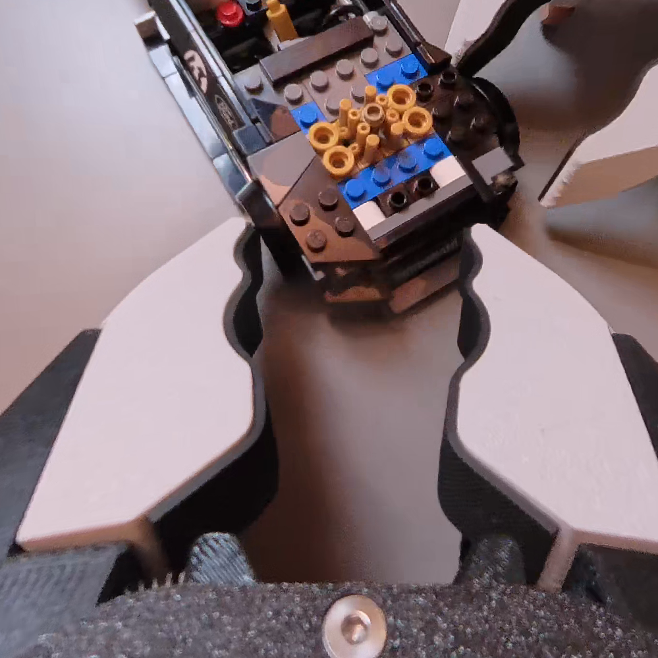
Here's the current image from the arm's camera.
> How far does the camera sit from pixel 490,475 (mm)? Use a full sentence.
Pixel 490,475 appears at a camera distance of 69 mm.
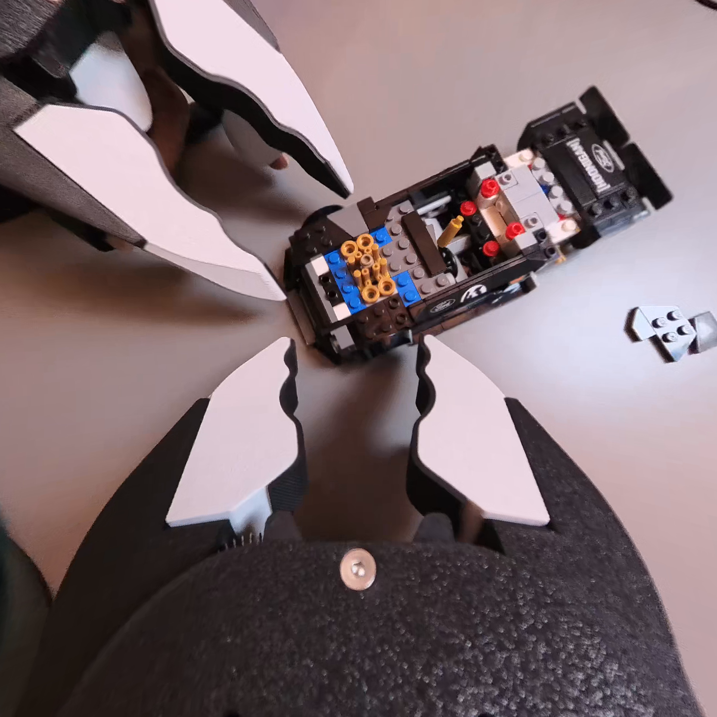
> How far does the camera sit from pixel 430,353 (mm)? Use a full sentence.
Pixel 430,353 appears at a camera distance of 112 mm.
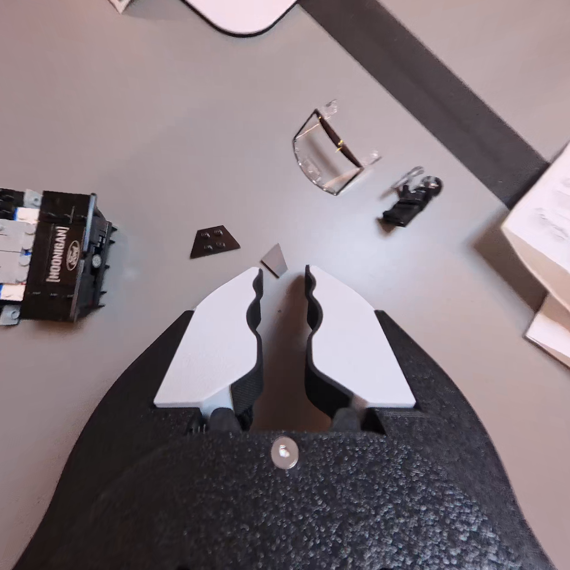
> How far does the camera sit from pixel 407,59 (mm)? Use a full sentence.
Pixel 407,59 appears at a camera distance of 171 mm.
